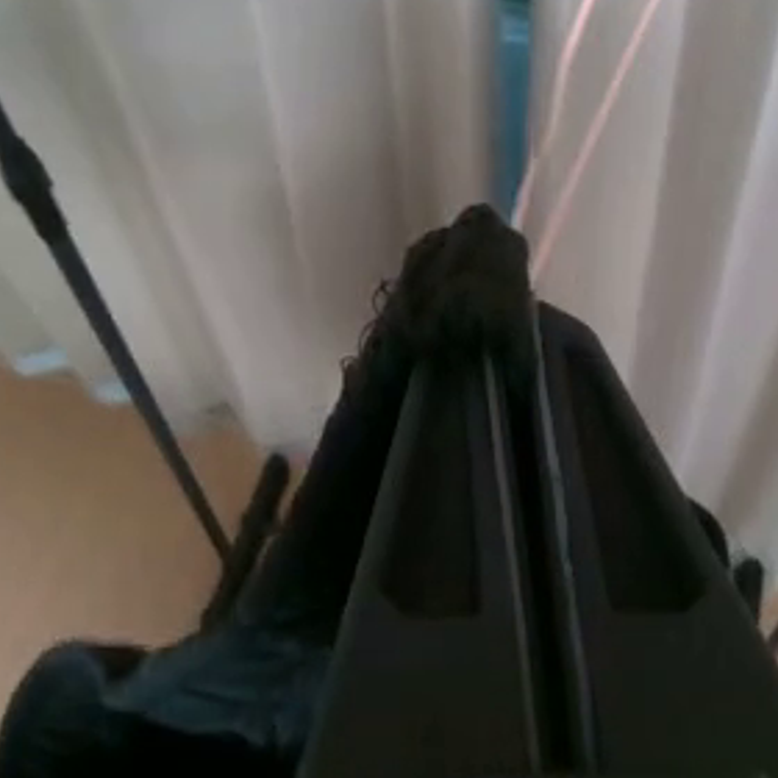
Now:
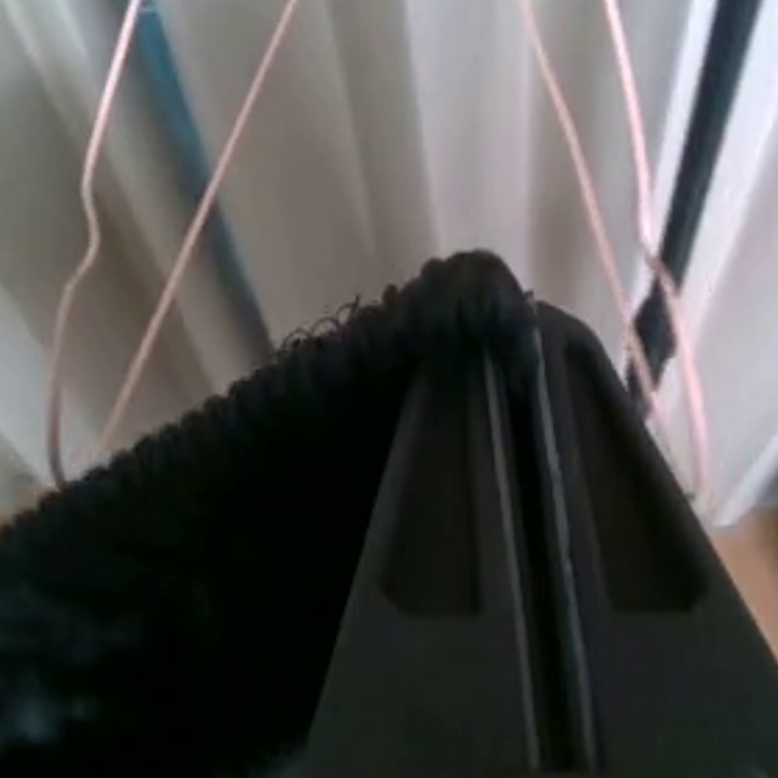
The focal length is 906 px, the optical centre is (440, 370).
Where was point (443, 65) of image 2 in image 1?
out of view
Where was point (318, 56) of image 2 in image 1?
[666, 32]
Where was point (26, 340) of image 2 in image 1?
[294, 268]
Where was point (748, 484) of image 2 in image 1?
out of view
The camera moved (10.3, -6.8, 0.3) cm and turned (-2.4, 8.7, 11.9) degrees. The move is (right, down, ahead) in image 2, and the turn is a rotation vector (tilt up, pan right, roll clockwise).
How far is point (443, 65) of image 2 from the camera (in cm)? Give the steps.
Match in image 1: out of view, so can't triangulate
Depth by eye ≈ 65.8 cm
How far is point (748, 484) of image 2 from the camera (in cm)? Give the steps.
Match in image 1: out of view, so can't triangulate
Depth by eye ≈ 122.5 cm
